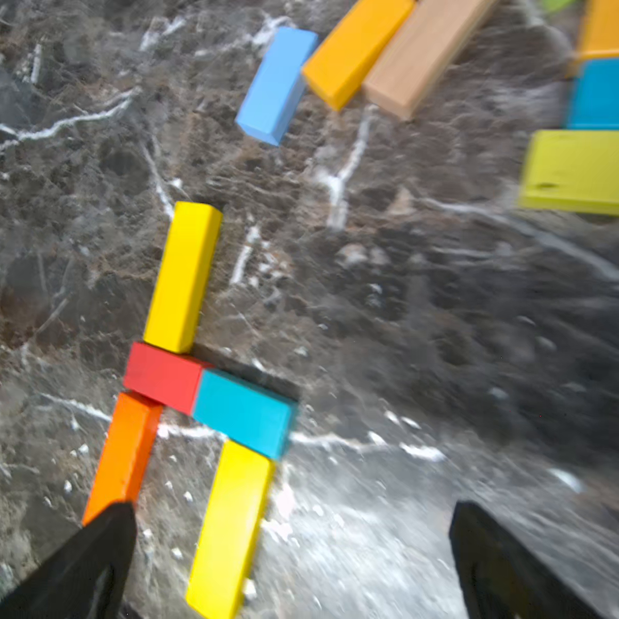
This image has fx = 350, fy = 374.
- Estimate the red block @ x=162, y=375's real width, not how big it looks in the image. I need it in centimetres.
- 3.0cm
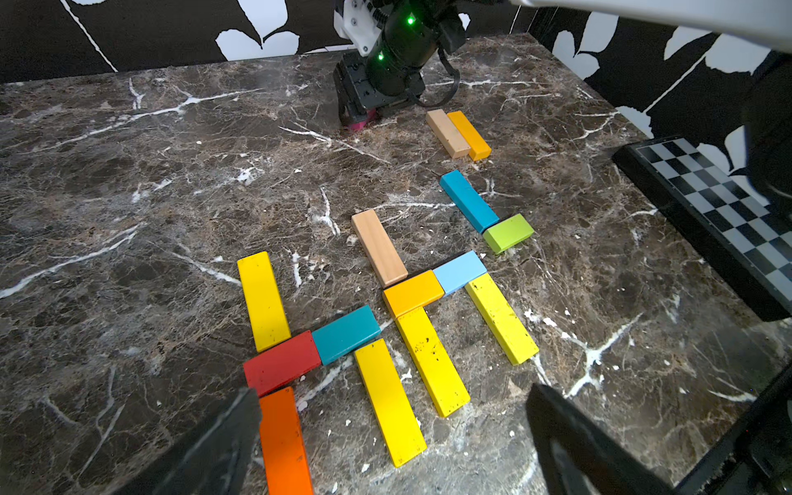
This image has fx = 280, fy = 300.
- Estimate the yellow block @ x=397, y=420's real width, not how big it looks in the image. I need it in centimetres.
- 2.9cm
